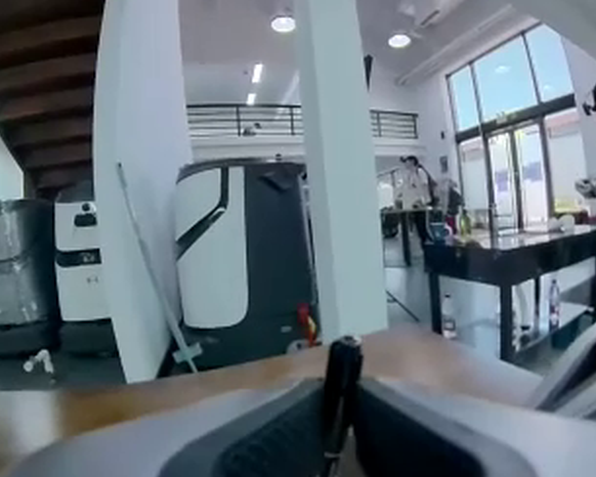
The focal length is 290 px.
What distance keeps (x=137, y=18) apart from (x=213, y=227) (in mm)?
1139

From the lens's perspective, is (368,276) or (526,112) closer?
(368,276)

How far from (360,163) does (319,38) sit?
20.33 inches

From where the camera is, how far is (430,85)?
6.645 metres

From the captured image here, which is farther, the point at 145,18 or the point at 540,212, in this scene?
the point at 540,212

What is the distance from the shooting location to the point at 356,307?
3.474 feet

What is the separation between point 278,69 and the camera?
5.973 m

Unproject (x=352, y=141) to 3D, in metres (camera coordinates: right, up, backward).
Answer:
(0.197, 0.357, -1.034)

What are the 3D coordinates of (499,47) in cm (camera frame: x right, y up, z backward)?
(430.3, 420.2, -485.8)

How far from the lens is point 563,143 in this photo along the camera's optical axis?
4.110 m

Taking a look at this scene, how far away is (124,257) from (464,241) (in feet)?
4.639

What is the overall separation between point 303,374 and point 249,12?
6.249 metres

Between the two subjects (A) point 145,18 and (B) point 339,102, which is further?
(A) point 145,18

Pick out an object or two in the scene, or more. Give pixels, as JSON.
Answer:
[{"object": "pen", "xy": [333, 413]}]

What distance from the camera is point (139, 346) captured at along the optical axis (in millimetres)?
1095

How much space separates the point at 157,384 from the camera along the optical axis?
1.711 feet

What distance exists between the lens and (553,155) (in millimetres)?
4349

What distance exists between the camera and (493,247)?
37.94 inches
